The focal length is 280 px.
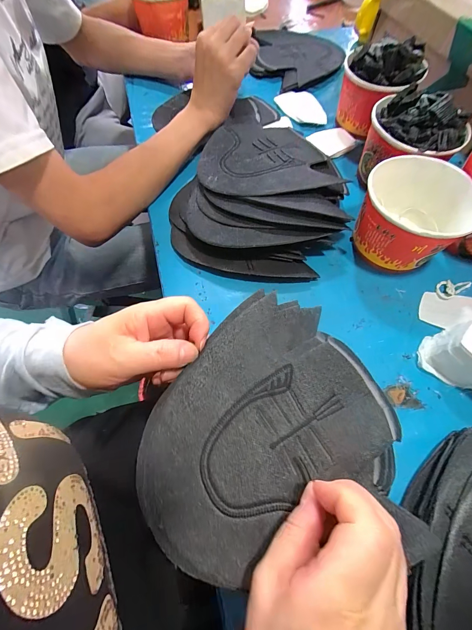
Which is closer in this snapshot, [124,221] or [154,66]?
[124,221]

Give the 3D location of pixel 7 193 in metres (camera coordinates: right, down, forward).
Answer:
(-0.322, -0.172, 0.397)

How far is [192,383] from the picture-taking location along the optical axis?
218mm

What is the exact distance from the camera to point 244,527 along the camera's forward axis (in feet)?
0.594

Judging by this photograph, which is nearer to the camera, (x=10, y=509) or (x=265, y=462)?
(x=10, y=509)

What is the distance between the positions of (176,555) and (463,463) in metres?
0.246

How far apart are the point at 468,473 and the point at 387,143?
374 millimetres

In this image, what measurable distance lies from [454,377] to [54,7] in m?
0.788

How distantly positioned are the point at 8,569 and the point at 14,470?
0.137ft

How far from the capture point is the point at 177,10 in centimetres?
55.4

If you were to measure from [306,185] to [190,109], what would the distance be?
0.225m

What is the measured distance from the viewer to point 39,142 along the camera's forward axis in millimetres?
292

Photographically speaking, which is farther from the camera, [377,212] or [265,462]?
[377,212]

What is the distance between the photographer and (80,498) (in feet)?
0.551

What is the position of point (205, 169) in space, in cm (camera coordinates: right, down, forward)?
(-4.0, -19.1, 36.8)

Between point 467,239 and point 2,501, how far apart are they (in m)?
0.492

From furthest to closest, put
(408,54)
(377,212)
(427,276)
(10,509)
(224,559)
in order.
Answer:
1. (408,54)
2. (427,276)
3. (377,212)
4. (224,559)
5. (10,509)

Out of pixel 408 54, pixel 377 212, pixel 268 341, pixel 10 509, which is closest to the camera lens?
pixel 10 509

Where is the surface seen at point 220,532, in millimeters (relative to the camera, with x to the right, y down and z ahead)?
(-10, 140, 180)

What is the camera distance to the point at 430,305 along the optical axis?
0.338 meters

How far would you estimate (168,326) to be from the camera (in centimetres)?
23.7

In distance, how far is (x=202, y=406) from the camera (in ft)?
0.693

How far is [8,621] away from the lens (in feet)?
0.373
